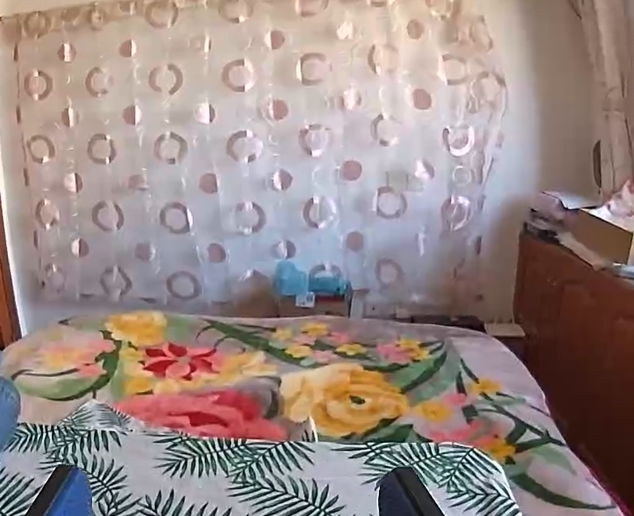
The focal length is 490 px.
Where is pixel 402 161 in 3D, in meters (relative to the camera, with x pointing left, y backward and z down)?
(-0.372, -2.117, -0.421)

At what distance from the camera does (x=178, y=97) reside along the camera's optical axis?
2042 mm

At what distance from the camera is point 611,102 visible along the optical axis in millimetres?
1790

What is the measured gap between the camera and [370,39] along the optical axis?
2022 millimetres

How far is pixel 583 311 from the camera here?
165.8cm

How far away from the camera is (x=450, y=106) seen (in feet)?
6.811

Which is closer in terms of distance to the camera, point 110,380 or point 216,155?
point 110,380

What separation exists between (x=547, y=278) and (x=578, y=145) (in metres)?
0.724

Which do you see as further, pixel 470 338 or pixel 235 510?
pixel 470 338

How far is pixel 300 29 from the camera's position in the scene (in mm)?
2009

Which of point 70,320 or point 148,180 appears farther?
point 148,180

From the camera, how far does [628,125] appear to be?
177.9 centimetres

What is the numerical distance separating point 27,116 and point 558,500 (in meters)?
2.438

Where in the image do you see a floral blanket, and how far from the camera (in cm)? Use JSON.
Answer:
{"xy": [239, 378], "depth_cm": 120.0}

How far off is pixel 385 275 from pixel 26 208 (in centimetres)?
169.4

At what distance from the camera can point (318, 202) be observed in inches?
84.92

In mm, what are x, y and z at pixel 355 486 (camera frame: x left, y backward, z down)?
(-41, -433, 210)

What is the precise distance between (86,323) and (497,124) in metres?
1.850
